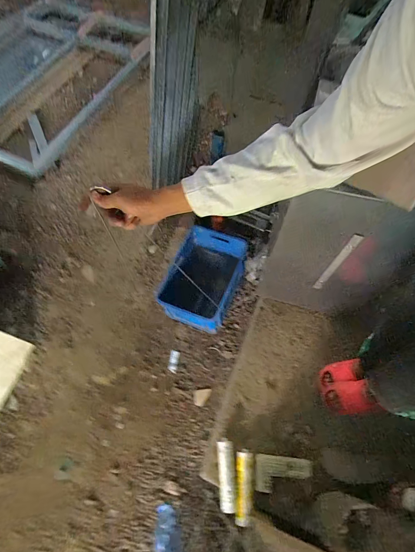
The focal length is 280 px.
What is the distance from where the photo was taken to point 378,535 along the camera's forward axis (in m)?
0.776

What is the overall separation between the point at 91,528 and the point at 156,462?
1.303ft

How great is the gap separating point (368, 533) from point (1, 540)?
5.149ft

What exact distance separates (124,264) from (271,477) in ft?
4.797

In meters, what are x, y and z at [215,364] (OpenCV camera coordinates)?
(0.043, 0.511, 1.546)

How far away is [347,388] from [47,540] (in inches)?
59.51

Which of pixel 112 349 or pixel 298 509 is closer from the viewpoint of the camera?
pixel 298 509

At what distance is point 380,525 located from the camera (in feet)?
2.589

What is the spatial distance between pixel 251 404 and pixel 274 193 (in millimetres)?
909

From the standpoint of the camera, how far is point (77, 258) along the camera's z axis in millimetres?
1871

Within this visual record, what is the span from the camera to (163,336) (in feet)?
5.447

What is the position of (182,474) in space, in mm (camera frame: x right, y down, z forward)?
(-119, 976, 1289)

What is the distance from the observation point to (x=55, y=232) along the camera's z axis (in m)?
2.034

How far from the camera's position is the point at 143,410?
4.706ft

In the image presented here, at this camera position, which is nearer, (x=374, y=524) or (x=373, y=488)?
(x=374, y=524)

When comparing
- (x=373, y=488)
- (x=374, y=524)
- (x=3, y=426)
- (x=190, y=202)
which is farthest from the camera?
(x=3, y=426)

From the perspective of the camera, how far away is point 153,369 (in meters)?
1.550

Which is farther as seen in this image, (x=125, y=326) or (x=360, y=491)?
(x=125, y=326)

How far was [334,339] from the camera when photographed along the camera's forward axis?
1.227 meters

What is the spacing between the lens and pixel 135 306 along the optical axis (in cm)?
178.7

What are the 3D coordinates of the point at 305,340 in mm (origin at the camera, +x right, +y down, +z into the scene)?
(432, 293, 1220)

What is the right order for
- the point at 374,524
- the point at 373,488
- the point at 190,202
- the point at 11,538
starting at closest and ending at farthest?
the point at 190,202 < the point at 374,524 < the point at 373,488 < the point at 11,538

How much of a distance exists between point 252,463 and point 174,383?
0.654 m
